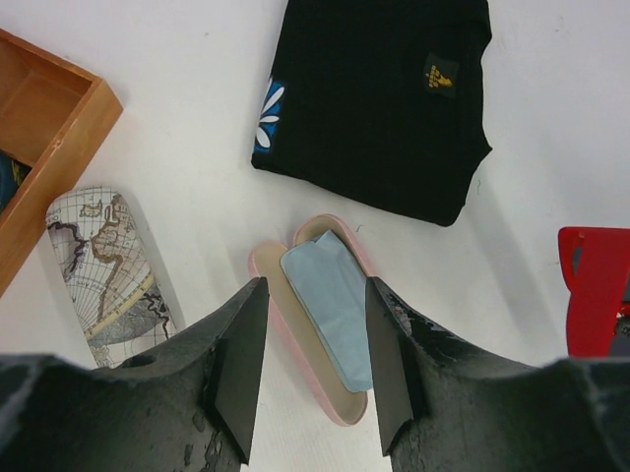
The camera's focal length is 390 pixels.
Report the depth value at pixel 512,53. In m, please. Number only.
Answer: 0.433
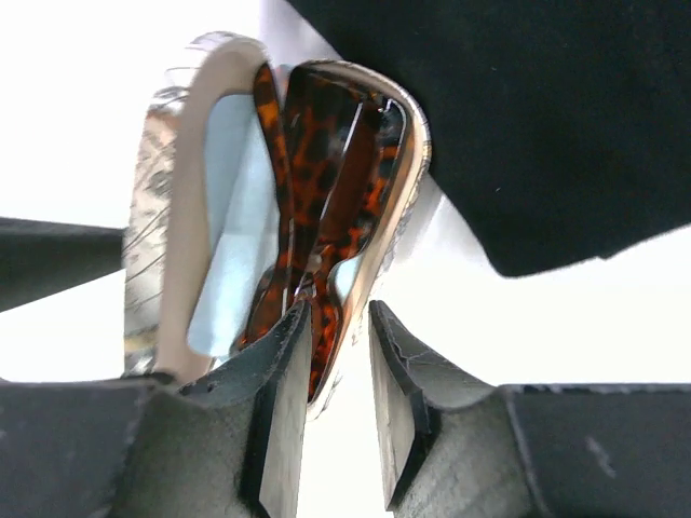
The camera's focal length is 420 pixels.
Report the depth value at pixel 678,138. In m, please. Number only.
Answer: 0.102
